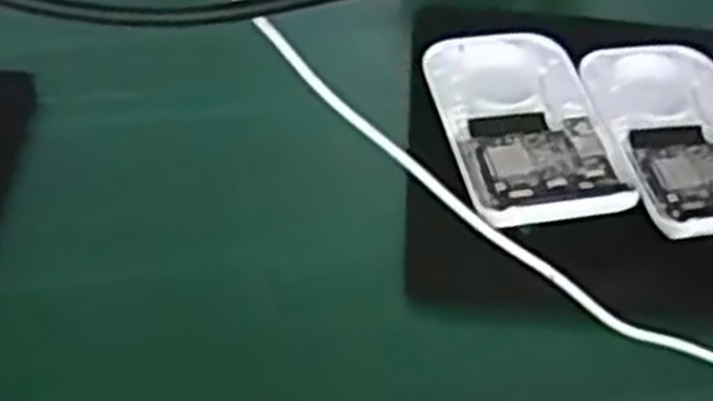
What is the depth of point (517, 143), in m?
0.611
